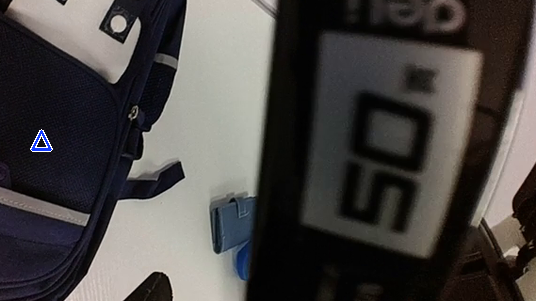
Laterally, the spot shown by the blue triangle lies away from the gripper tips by 0.147m to the left.
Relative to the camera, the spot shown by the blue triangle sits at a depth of 0.170m.
